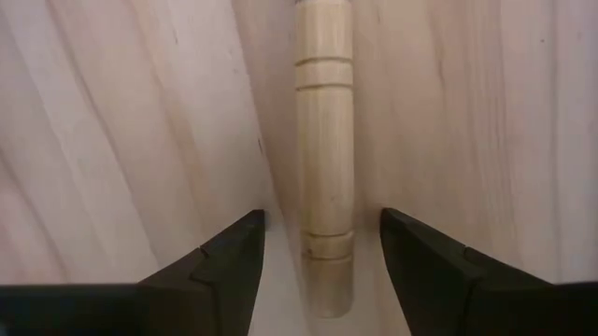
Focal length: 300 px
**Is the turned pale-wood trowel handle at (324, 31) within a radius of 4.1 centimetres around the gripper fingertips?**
Nope.

